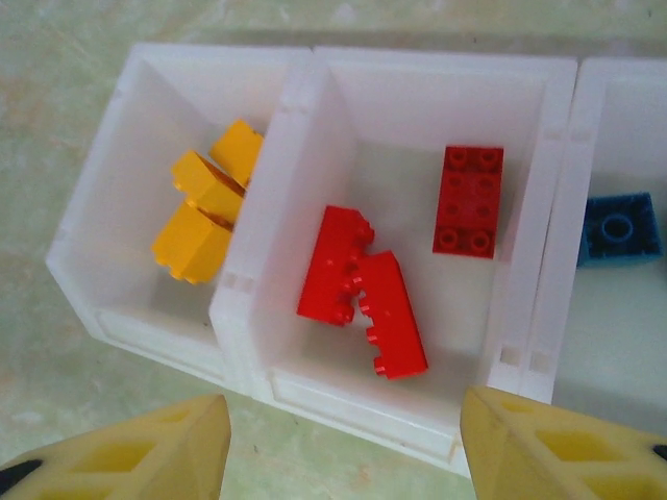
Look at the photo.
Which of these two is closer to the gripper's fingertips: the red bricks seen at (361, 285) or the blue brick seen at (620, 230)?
The red bricks
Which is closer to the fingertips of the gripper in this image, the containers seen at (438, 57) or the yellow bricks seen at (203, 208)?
The containers
